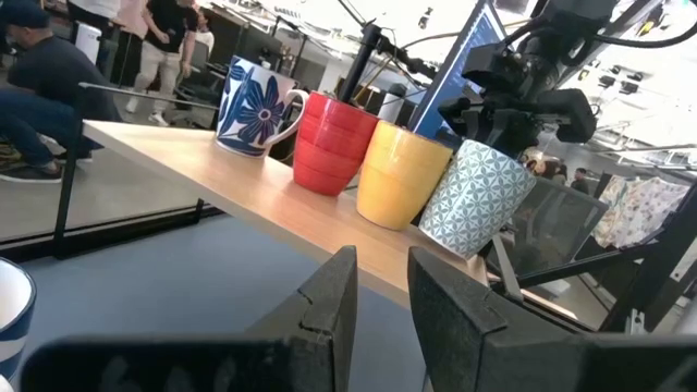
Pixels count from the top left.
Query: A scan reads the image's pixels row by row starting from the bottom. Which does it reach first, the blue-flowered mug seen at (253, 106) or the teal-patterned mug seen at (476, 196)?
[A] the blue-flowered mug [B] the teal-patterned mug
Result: B
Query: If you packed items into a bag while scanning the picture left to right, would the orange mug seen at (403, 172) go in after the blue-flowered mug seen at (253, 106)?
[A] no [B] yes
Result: B
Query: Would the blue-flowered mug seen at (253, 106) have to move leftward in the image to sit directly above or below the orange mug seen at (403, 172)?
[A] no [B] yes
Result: A
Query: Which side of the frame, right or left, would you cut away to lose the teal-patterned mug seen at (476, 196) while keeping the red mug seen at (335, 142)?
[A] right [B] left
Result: A
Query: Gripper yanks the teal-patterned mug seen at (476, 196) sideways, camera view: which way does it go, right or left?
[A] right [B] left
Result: B
